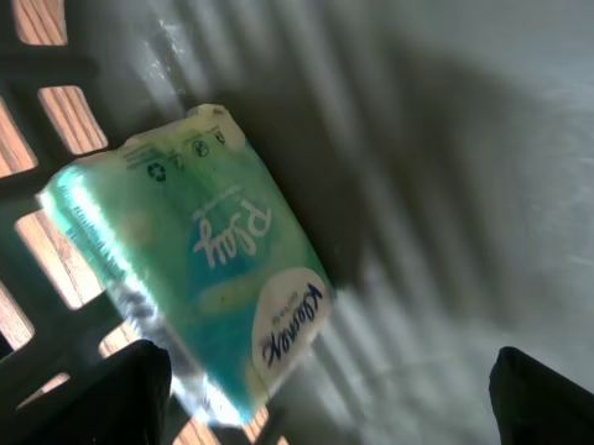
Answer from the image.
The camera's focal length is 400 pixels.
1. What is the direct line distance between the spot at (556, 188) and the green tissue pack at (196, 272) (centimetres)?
around 9.9 centimetres
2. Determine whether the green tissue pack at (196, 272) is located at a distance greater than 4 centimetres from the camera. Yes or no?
yes
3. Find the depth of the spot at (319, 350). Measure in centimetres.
around 15.2 centimetres
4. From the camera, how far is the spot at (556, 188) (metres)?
around 0.107 metres
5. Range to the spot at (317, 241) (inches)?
around 5.4 inches
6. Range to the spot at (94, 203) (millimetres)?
around 87 millimetres
